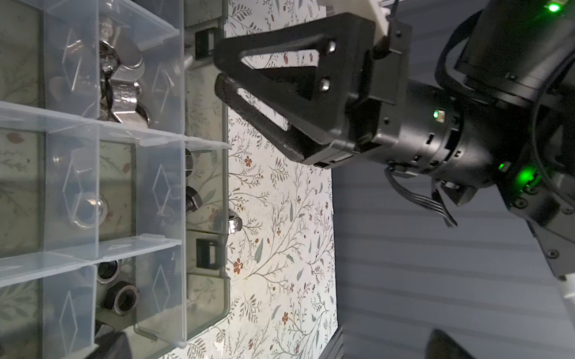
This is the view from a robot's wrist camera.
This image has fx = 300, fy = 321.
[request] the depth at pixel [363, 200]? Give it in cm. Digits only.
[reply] 70.3
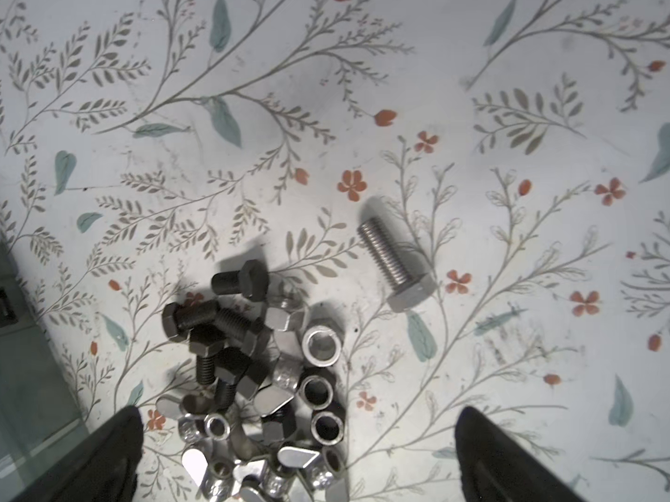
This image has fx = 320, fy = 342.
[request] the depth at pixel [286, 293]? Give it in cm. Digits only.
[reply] 20.0
